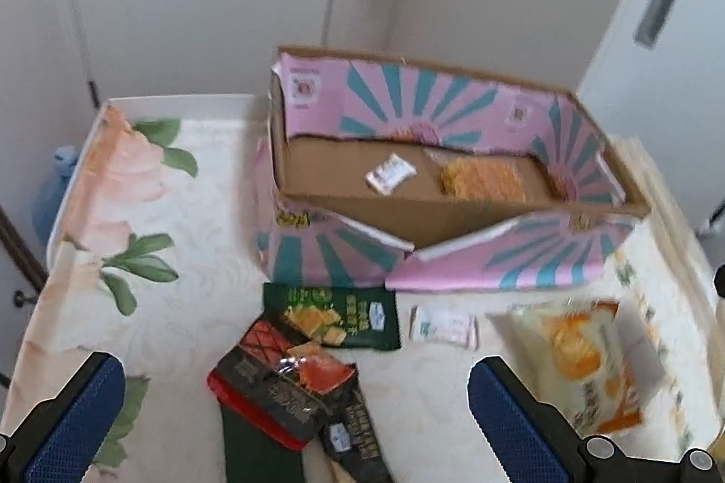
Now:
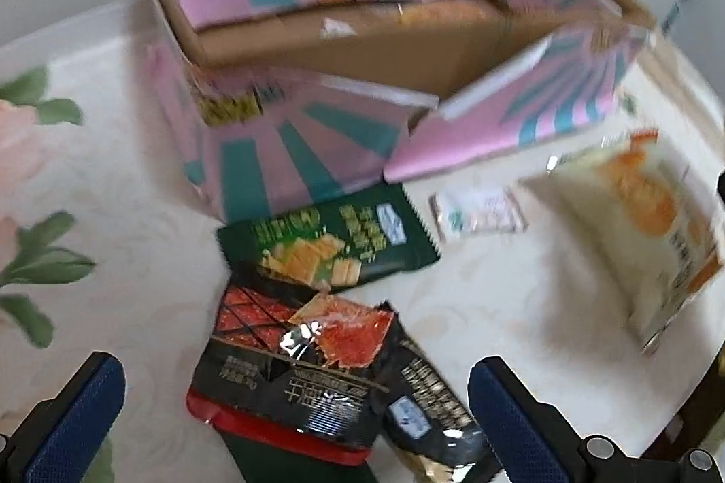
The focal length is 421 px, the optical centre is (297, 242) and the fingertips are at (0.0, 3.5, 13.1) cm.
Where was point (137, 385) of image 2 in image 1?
[179, 358]
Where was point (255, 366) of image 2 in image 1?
[256, 369]
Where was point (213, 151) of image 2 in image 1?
[276, 236]
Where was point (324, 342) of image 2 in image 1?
[302, 370]
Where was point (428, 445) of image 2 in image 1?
[345, 459]
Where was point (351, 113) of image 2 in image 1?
[365, 240]
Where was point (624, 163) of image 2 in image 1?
[567, 321]
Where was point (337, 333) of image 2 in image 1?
[312, 367]
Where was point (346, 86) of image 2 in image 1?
[359, 227]
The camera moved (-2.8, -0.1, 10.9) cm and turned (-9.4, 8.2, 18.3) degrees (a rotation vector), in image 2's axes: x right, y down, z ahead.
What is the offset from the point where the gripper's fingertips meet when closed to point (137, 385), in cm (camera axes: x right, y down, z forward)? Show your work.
Match in image 1: (179, 358)
Lens distortion: large, but it mostly cancels out here
Without the rotation = (179, 358) rotated by (9.4, -8.2, -18.3) degrees = (151, 331)
Disparity in y = 331 - 385 = -54 px
Pixels from centre = 331 - 242 = 89 px
Depth = (focal length * move down - pixels from centre * move ahead) / disparity = (421 * (-0.1) - 89 * 10.9) / (-54) = (-42.1 - 970.1) / (-54) = -1012.2 / (-54) = 18.7 cm
Right of the camera ≈ -7.9 cm
Down from the camera ≈ 7.0 cm
From the fingertips = (right, down, depth) - fingertips = (-7.9, 7.0, 18.7) - (0.0, 3.5, 13.1) = (-7.9, 3.5, 5.6) cm
Would closing now pinch that exact spot? no
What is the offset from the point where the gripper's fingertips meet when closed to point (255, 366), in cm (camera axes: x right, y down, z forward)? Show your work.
Match in image 1: (256, 369)
Lens distortion: small
Without the rotation = (256, 369) rotated by (9.4, -8.2, -18.3) degrees = (228, 315)
Disparity in y = 315 - 366 = -51 px
Pixels from centre = 315 - 242 = 73 px
Depth = (focal length * move down - pixels from centre * move ahead) / disparity = (421 * (-0.1) - 73 * 10.9) / (-51) = (-42.1 - 795.7) / (-51) = -837.8 / (-51) = 16.4 cm
Right of the camera ≈ -1.7 cm
Down from the camera ≈ 5.0 cm
From the fingertips = (right, down, depth) - fingertips = (-1.7, 5.0, 16.4) - (0.0, 3.5, 13.1) = (-1.7, 1.5, 3.3) cm
Would closing now pinch that exact spot? no
